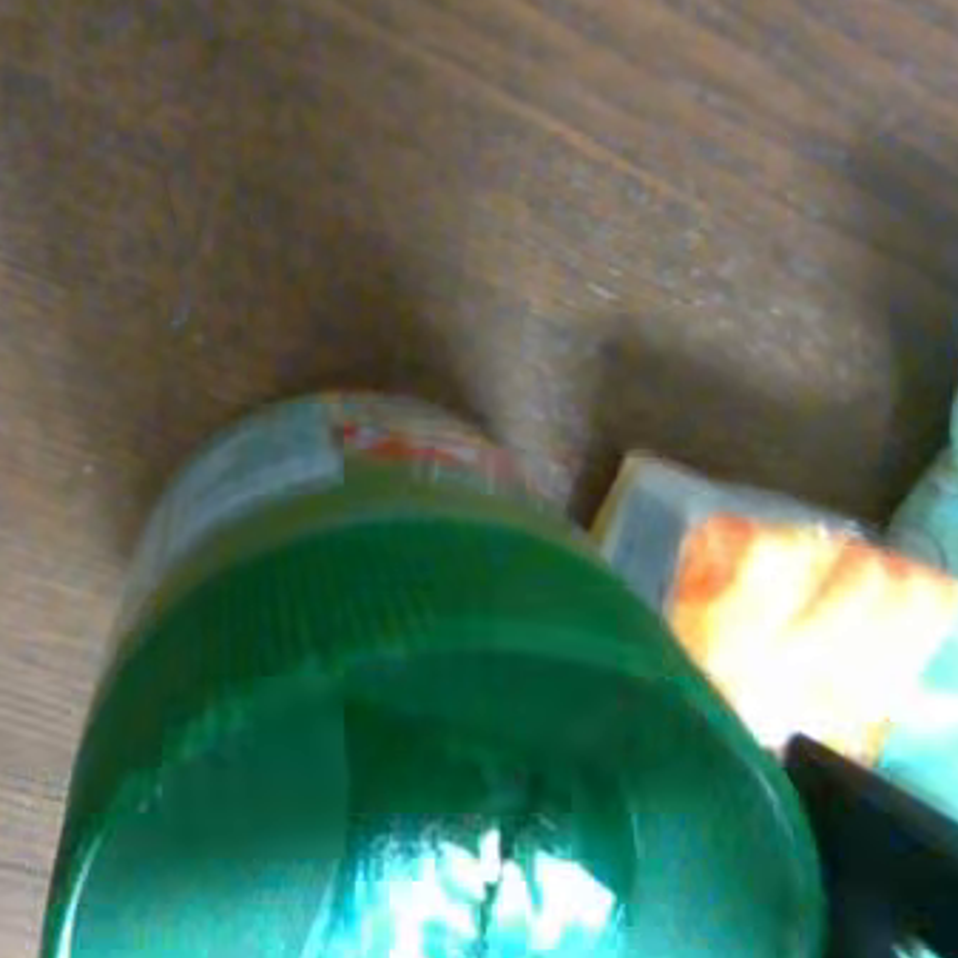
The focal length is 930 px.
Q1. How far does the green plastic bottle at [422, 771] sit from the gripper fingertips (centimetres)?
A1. 3 cm

